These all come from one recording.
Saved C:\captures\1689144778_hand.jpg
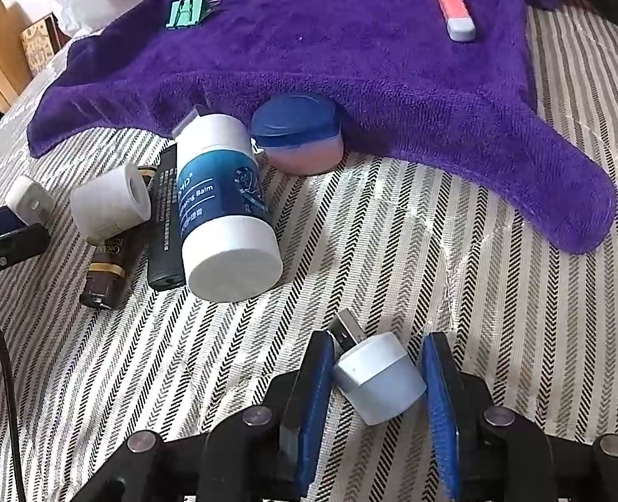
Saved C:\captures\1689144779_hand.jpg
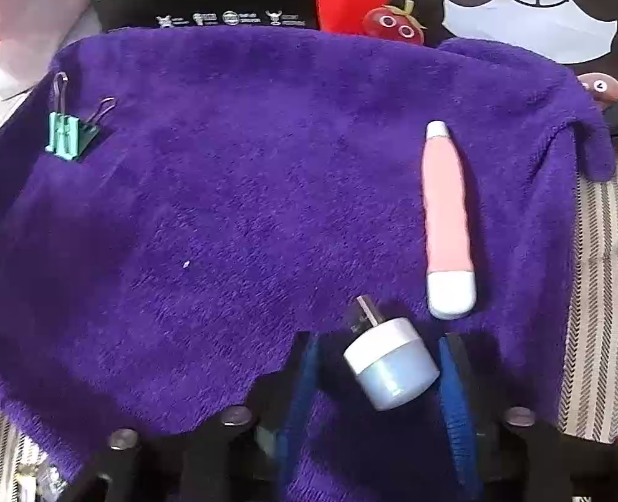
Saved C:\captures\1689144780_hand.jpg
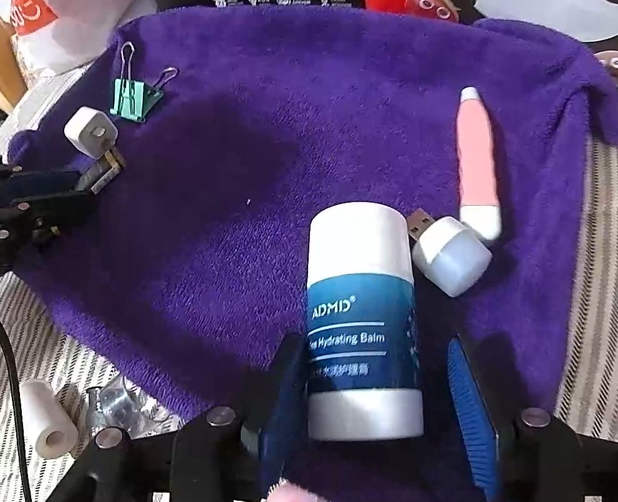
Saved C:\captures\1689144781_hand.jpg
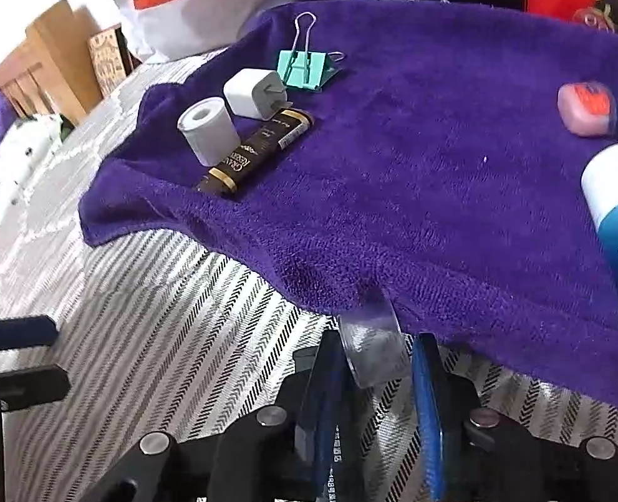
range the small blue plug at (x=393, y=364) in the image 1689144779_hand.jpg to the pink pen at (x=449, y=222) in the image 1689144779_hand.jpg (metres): 0.058
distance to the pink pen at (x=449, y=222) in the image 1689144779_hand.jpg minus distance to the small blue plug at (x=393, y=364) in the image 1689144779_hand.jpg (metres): 0.029
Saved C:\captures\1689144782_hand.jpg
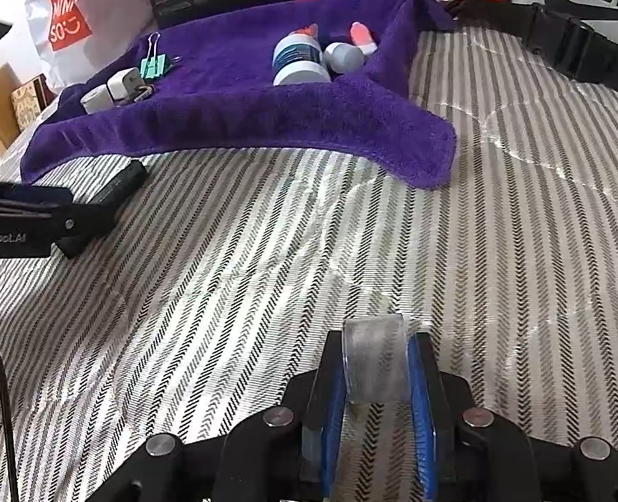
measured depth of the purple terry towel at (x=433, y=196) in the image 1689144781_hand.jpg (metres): 0.161
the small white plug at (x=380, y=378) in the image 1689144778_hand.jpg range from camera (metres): 0.102
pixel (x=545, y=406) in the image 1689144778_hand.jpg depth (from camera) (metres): 0.101
